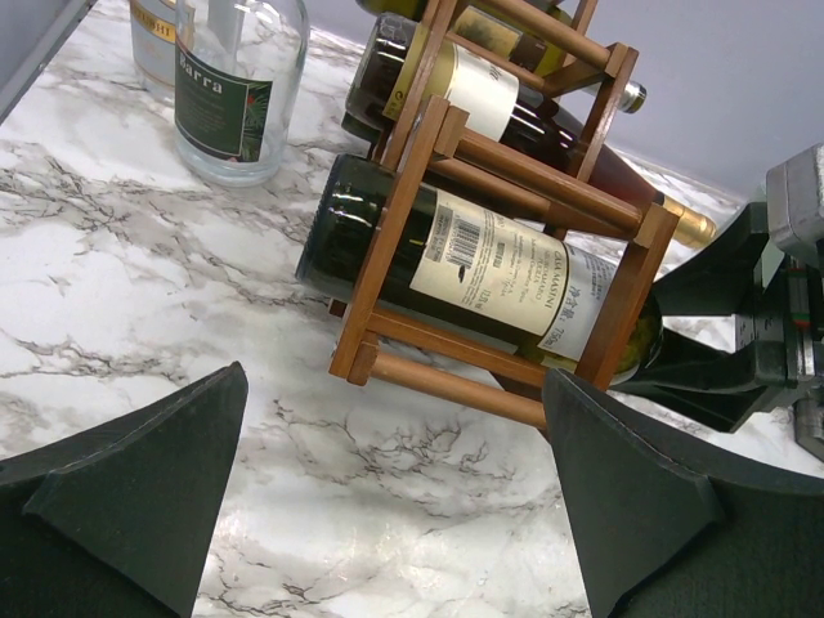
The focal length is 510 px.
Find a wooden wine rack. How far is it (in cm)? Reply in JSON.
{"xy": [430, 138], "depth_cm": 20.5}
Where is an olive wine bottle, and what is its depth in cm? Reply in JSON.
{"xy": [470, 269], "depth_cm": 25.0}
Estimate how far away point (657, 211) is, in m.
0.231
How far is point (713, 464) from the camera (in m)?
0.077
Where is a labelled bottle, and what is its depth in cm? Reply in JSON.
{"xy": [241, 48], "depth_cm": 34.2}
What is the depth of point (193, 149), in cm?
41.0
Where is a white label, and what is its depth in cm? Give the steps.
Location: (482, 89)
Endpoints: (450, 80), (511, 111)
Size in the image = sqrt((511 - 450)^2 + (111 - 80)^2) = 68 px
Physical size ≈ 4.6 cm
Depth = focal length * physical size / size in the image = 510 * 4.6 / 68 = 34.5 cm
